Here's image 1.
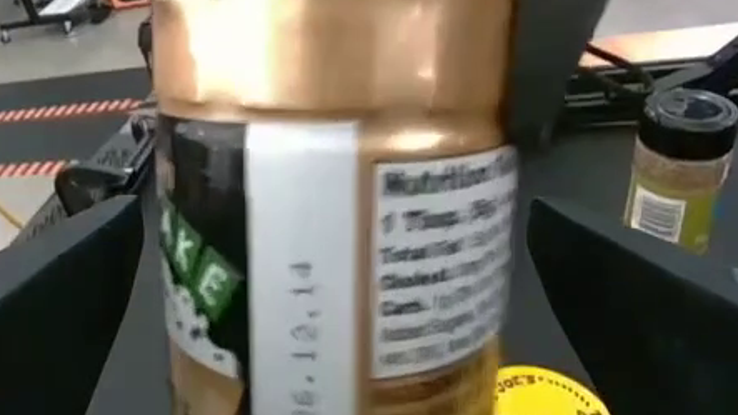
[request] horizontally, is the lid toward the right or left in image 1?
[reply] right
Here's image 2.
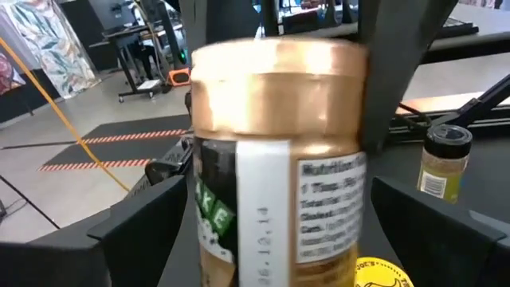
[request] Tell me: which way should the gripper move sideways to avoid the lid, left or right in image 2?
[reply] left
